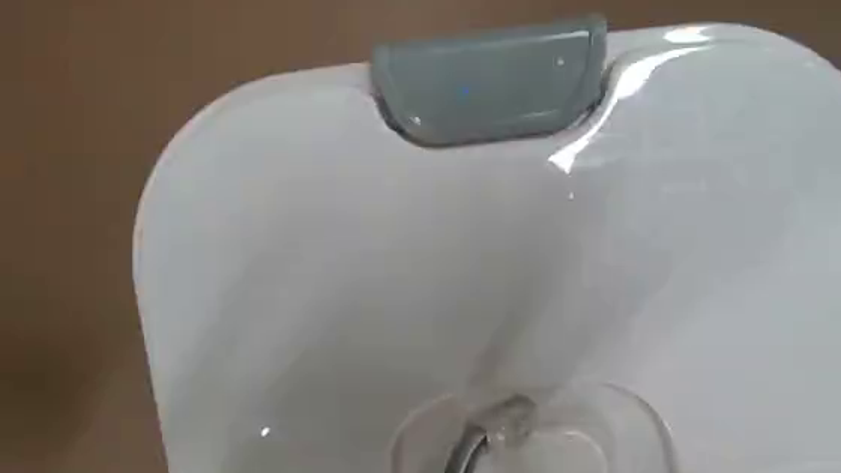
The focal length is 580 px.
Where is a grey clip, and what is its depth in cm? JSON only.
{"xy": [515, 81], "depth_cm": 15.8}
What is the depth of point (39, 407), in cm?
47.1
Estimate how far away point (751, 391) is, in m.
0.18
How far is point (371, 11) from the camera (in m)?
0.39
